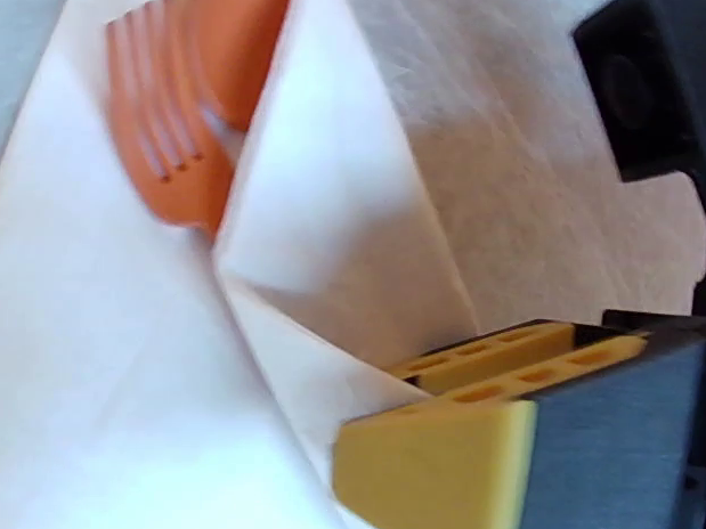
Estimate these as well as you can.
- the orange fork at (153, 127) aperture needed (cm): 1.9
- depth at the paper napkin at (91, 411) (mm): 146
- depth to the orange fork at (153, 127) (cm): 15.3
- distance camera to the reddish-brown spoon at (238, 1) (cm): 15.7
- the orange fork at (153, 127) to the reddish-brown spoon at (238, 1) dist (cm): 3.4
